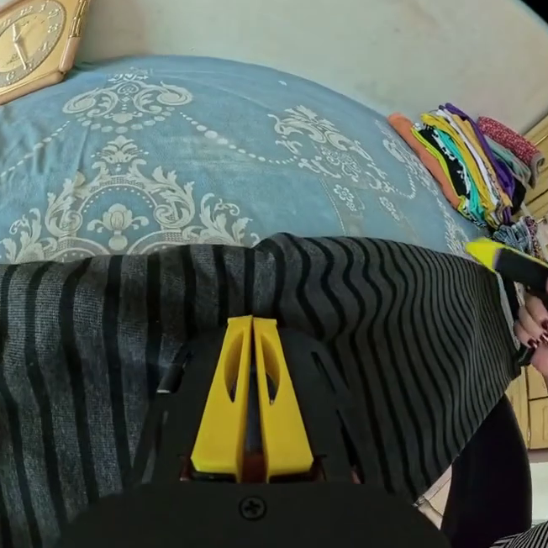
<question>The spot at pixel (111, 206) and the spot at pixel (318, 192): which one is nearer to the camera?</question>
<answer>The spot at pixel (111, 206).</answer>
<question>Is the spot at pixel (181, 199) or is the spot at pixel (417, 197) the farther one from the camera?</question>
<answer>The spot at pixel (417, 197).</answer>
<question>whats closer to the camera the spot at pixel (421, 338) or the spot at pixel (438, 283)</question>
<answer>The spot at pixel (421, 338).</answer>
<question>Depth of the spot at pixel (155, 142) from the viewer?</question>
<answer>11.4 inches.</answer>
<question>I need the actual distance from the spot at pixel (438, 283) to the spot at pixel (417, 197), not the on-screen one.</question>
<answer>12.9 inches.</answer>
